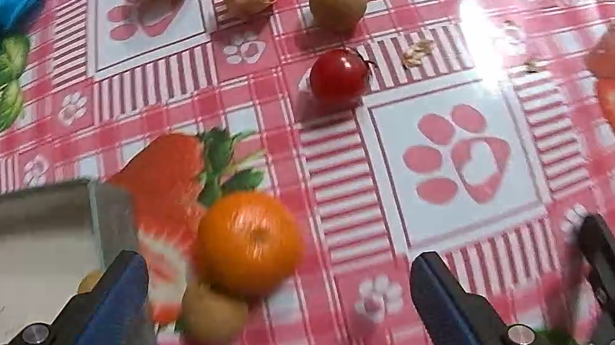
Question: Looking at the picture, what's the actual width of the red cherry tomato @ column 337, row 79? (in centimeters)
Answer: Roughly 2.3 centimeters.

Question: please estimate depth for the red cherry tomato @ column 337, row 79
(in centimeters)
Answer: It's 14.6 centimeters away.

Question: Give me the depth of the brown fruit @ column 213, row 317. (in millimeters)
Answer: The depth is 127 millimeters.

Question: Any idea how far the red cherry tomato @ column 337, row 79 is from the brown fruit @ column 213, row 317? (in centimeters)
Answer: Roughly 10.1 centimeters in a straight line.

